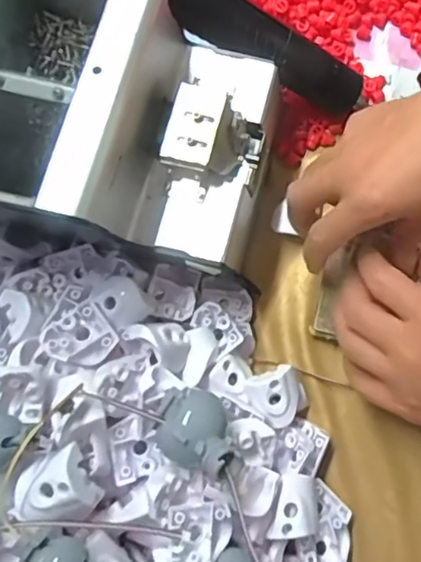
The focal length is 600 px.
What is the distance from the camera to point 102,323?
1.177 ft

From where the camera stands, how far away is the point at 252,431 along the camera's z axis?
350mm

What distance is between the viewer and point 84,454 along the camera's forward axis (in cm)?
33.7

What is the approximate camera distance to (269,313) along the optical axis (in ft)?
1.326

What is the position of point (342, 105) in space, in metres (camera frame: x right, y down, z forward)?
(0.088, -0.118, 0.377)

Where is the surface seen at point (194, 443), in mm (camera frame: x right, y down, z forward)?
(-4, 76, 317)

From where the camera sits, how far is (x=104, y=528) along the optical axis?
339mm

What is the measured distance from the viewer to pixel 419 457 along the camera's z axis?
0.381m

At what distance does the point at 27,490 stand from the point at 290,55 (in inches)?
10.82

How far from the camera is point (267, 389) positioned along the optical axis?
365 millimetres

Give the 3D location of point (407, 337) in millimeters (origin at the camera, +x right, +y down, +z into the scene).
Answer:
(103, 28, 302)

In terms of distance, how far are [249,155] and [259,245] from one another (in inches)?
2.98

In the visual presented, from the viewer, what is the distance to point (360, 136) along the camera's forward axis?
0.303 meters

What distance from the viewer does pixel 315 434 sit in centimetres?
37.7
